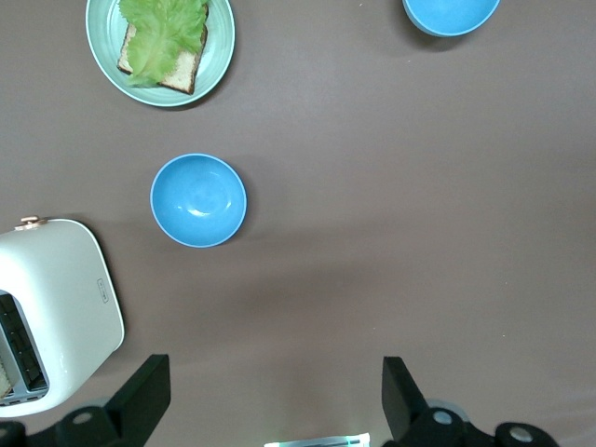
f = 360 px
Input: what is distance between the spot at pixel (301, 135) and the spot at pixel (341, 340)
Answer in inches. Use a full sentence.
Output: A string stretched from the spot at pixel (301, 135) to the spot at pixel (341, 340) would measure 13.7 inches.
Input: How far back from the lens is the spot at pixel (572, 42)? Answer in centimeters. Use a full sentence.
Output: In camera coordinates, the spot at pixel (572, 42) has a depth of 53.0 centimeters.
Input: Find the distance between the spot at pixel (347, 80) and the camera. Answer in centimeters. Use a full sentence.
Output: Seen from the camera, the spot at pixel (347, 80) lies at a depth of 53.2 centimeters.
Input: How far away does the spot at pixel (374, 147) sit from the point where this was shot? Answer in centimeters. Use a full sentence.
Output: The distance from the camera to the spot at pixel (374, 147) is 55.4 centimeters.
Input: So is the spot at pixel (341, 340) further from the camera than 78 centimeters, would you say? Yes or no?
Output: No
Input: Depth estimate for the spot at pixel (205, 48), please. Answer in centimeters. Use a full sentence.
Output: The distance from the camera to the spot at pixel (205, 48) is 51.1 centimeters.
